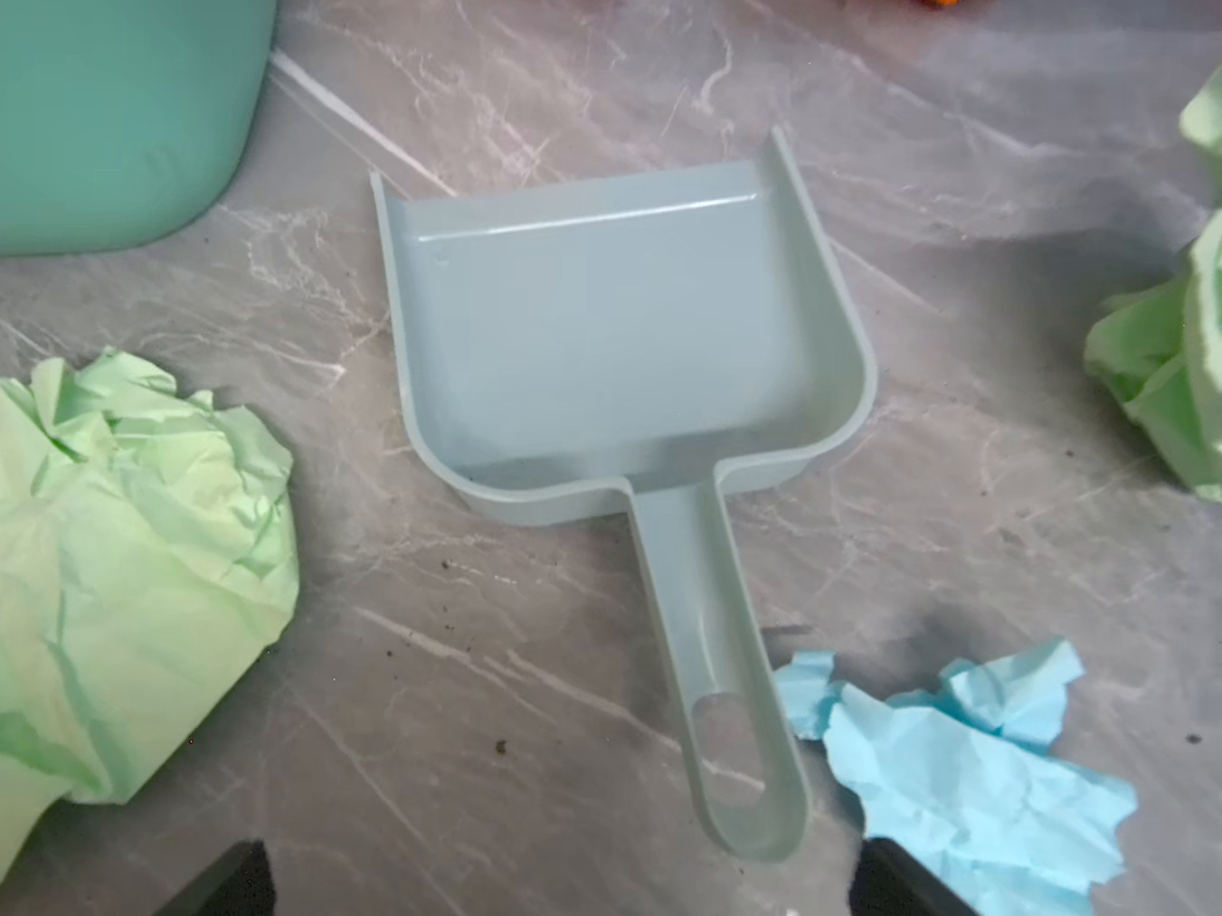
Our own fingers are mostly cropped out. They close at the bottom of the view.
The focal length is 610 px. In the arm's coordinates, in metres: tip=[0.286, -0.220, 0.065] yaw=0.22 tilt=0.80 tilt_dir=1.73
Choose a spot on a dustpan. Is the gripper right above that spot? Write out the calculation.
Dustpan: at (630, 345)
Where the gripper would land: (544, 838)
Offset right in the image ≈ 0.025 m
Offset up in the image ≈ 0.126 m
Image right, in the arm's axes = (cos(yaw), sin(yaw)) = (cos(0.22), sin(0.22)) = (0.976, 0.218)
Image up, in the arm's axes = (-sin(yaw), cos(yaw)) = (-0.218, 0.976)
Move = offset right × image right + offset up × image up = 0.025 × (0.976, 0.218) + 0.126 × (-0.218, 0.976) = (-0.003, 0.128) m
New position = tip + move = (0.286, -0.220) + (-0.003, 0.128) = (0.283, -0.092) m
Distance to move = √((-0.003)² + 0.128²) = 0.128 m
Lined up (within 0.02 m)? 0.128 ≥ 0.02, so no
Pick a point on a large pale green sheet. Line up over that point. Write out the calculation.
Large pale green sheet: at (52, 587)
Where the gripper would land: (544, 838)
Offset right in the image ≈ -0.114 m
Offset up in the image ≈ 0.051 m
Image right, in the arm's axes = (cos(yaw), sin(yaw)) = (cos(0.22), sin(0.22)) = (0.976, 0.218)
Image up, in the arm's axes = (-sin(yaw), cos(yaw)) = (-0.218, 0.976)
Move = offset right × image right + offset up × image up = -0.114 × (0.976, 0.218) + 0.051 × (-0.218, 0.976) = (-0.122, 0.025) m
New position = tip + move = (0.286, -0.220) + (-0.122, 0.025) = (0.164, -0.195) m
Distance to move = √((-0.122)² + 0.025²) = 0.125 m
Lined up to begin with (within 0.02 m)? 0.125 ≥ 0.02, so no
